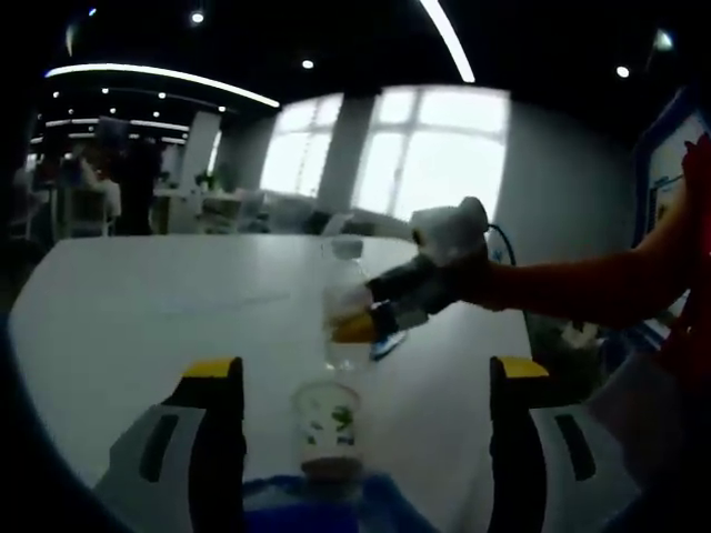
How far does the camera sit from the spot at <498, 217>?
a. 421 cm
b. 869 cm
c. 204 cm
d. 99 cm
c. 204 cm
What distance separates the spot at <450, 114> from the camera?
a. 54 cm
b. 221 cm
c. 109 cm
b. 221 cm
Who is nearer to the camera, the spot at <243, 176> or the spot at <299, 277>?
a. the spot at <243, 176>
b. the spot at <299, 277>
b. the spot at <299, 277>
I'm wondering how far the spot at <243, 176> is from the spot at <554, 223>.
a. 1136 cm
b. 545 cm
b. 545 cm
